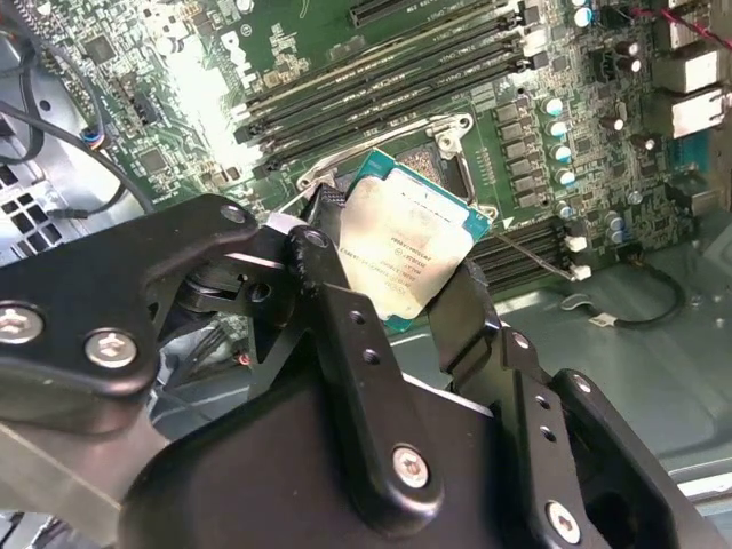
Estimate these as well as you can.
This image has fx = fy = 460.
If you measured straight from the spot at pixel (76, 205) to the spot at pixel (257, 268) with a ruler, what would you get (cm)? Roughly is fine. Don't use digits. -> Twenty-four centimetres
Distance, the spot at pixel (353, 248) to the spot at pixel (470, 145) (cm)? Roughly is fine. Don't use digits. -> Fourteen centimetres
Compute the depth of the spot at pixel (257, 268) in camera coordinates. [cm] Roughly is fine. Don't use digits. -> Ten centimetres
Which lies at a shorter distance from the camera: the spot at pixel (353, 248) or the spot at pixel (470, 145)? -> The spot at pixel (353, 248)
Say the depth of the spot at pixel (76, 205). [cm] Roughly is fine. Don't use digits. -> Twenty-eight centimetres
The spot at pixel (192, 281) is how far from the camera (cm)? Roughly is fine. Don't use digits. -> Ten centimetres
Looking at this photo, is the spot at pixel (463, 443) farther from the camera than the spot at pixel (579, 112)? -> No
